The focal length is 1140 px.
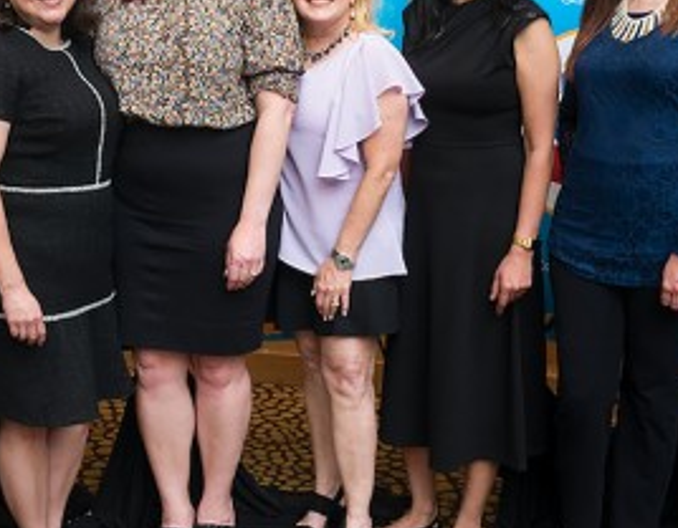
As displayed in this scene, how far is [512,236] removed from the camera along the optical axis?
109 inches

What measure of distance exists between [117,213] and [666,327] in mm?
1268

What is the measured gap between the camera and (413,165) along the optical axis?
2.80 meters

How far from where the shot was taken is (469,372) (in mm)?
2801

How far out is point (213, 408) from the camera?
280cm

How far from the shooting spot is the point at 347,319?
2.76 meters

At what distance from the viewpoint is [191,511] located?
2919 mm

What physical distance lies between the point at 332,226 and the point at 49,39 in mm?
800

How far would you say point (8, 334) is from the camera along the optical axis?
2.43m

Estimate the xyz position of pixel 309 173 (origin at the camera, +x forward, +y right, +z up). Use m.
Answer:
(2.70, -0.07, 0.22)

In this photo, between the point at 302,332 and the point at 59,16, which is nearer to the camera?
the point at 59,16

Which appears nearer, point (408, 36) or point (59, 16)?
point (59, 16)

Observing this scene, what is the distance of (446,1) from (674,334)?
0.95 meters

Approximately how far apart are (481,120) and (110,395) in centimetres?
108

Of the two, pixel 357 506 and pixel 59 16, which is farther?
pixel 357 506

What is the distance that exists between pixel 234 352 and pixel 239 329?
0.06 metres

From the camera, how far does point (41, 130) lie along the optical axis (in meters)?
2.35

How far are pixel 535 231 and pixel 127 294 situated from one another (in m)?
0.97

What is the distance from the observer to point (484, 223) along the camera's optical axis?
9.00ft

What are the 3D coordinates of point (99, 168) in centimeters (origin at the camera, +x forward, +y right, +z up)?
(247, -53, 21)

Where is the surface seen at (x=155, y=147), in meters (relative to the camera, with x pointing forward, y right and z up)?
(2.56, -0.42, 0.27)
